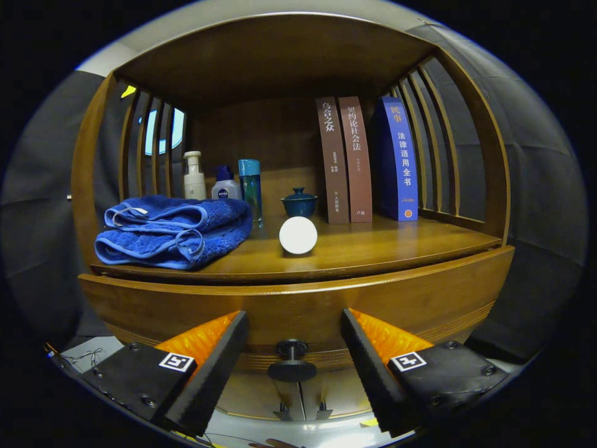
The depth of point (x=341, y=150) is thirty-two centimetres.
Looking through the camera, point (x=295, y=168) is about forty-eight centimetres away.
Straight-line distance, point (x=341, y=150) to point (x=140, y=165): thirty-six centimetres.
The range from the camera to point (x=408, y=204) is thirty-two centimetres.
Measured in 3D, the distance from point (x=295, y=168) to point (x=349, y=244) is thirty-two centimetres.
